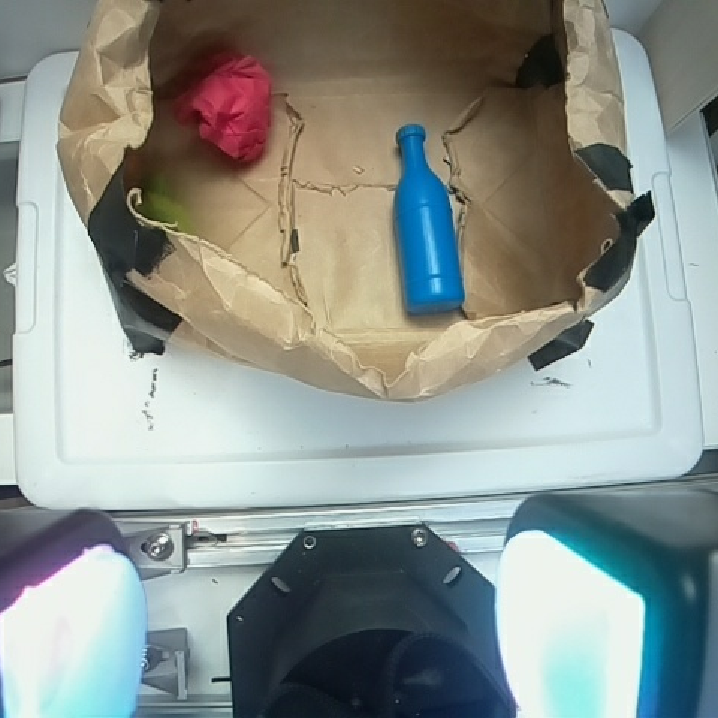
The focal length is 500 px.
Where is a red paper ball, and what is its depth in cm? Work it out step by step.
Pixel: (225, 102)
Edges: (205, 142), (266, 70)
Apparent size = sqrt((266 - 205)**2 + (142 - 70)**2) = 94 px
Physical size ~ 5.2 cm
Distance from the camera = focal length * physical size / apparent size = 500 * 5.2 / 94 = 27.7 cm
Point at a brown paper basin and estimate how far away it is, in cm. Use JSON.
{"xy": [344, 352], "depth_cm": 16.3}
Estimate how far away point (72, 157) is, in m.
0.196
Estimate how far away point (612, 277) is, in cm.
17.2
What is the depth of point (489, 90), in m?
0.304
